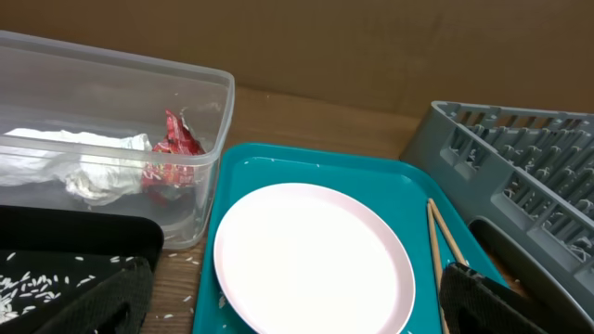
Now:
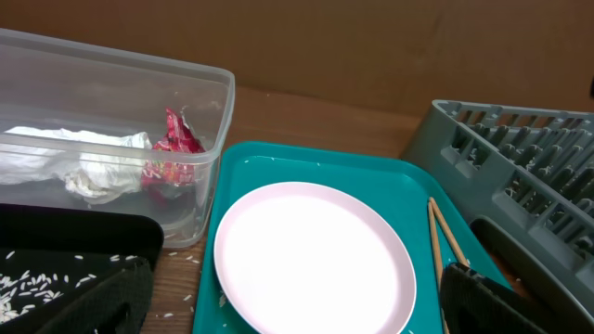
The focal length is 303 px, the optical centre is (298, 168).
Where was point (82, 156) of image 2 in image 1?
[82, 158]
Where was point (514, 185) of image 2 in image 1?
[513, 186]
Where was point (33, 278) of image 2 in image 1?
[34, 280]
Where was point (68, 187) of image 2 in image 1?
[68, 189]
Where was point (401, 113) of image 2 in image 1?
[400, 114]
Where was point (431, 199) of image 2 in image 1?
[430, 201]
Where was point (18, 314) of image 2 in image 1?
[18, 314]
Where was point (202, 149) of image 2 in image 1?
[202, 151]
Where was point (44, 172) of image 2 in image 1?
[44, 173]
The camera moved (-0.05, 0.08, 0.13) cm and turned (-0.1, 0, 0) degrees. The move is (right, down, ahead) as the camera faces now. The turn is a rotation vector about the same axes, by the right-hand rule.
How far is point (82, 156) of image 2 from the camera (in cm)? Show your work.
In image 1: (82, 158)
Lens distortion: small
With the camera's turn undone = (82, 158) rotated by (0.1, 0, 0) degrees = (82, 157)
Disparity in y = 157 - 156 = 1 px, too small to triangulate
Depth by eye ~ 21.4 cm
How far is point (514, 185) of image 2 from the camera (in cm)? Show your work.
In image 1: (513, 186)
Lens distortion: small
With the camera's turn undone = (513, 186) rotated by (0.1, 0, 0) degrees = (513, 185)
Disparity in x = 513 - 514 = -1 px, too small to triangulate
Depth by eye ~ 35.3 cm
